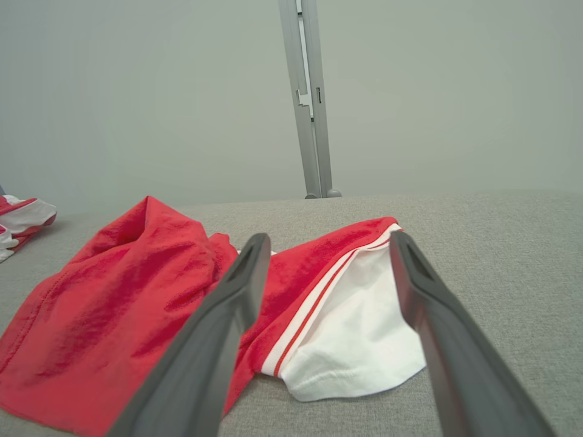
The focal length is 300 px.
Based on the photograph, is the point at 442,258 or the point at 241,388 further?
the point at 442,258

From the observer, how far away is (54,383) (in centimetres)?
22.2

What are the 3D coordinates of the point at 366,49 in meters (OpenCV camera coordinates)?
(0.156, -0.354, 0.608)

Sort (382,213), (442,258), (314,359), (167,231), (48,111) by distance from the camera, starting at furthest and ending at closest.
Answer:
1. (48,111)
2. (382,213)
3. (442,258)
4. (167,231)
5. (314,359)

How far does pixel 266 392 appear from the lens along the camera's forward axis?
20.3 centimetres

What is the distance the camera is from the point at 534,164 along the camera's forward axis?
641mm

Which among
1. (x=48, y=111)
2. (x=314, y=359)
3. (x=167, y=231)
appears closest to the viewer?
(x=314, y=359)

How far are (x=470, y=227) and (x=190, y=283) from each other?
0.303m

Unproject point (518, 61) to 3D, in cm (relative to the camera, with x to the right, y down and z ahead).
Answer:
(46.5, -32.4, 56.2)

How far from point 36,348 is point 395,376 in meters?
0.266

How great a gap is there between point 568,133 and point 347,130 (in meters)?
0.494

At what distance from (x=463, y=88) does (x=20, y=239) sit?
32.73 inches

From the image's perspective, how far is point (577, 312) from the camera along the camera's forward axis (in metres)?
0.213

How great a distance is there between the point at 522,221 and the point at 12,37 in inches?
42.49

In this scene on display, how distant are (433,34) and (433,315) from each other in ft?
2.255

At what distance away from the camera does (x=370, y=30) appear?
592 mm

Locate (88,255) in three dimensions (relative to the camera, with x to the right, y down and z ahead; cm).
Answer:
(-17.5, 3.2, 27.1)

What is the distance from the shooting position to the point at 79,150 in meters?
0.812

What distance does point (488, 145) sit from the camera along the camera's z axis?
2.109 feet

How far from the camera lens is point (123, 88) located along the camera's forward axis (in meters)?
0.722

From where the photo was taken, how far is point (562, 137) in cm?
60.4

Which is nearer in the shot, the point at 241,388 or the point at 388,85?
the point at 241,388

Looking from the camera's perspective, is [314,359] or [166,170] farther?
[166,170]
